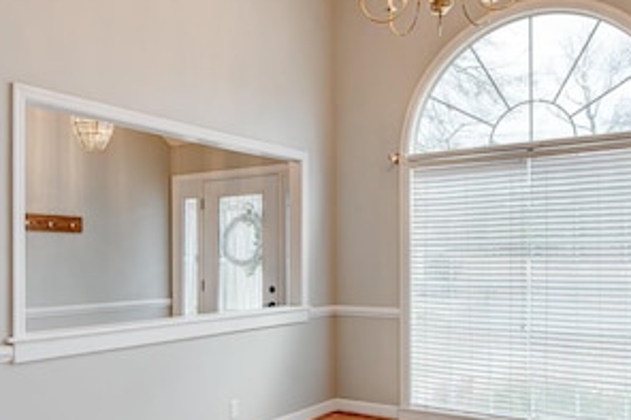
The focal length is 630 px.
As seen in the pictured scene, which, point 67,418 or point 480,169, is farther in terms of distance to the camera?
point 480,169

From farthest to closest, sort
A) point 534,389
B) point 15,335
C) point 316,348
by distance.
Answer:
1. point 316,348
2. point 534,389
3. point 15,335

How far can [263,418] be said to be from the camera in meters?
4.54

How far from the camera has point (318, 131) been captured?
5360 millimetres

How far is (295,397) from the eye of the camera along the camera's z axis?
4889 mm

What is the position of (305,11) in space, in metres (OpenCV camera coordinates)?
(-0.07, -1.57, 5.35)

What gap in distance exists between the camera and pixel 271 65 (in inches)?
194

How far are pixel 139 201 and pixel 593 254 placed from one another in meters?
3.38

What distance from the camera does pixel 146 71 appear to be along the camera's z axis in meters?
3.87

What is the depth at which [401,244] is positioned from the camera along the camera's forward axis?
5.04 meters

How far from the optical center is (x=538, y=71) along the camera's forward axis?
4589 millimetres

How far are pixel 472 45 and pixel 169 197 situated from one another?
8.62 feet

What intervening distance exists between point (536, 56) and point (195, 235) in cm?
294

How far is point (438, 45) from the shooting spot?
5005 mm

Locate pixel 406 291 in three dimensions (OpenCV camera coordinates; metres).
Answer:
(0.72, 0.66, 4.99)

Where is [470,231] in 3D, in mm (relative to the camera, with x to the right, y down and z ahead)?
(1160, 176, 4744)

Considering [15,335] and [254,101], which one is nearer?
[15,335]

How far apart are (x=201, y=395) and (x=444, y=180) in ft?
7.91

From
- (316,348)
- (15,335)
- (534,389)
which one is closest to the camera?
(15,335)

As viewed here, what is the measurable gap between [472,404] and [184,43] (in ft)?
10.6

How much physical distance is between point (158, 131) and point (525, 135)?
2.52 m

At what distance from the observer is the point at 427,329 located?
4891mm

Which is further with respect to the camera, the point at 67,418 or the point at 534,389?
the point at 534,389
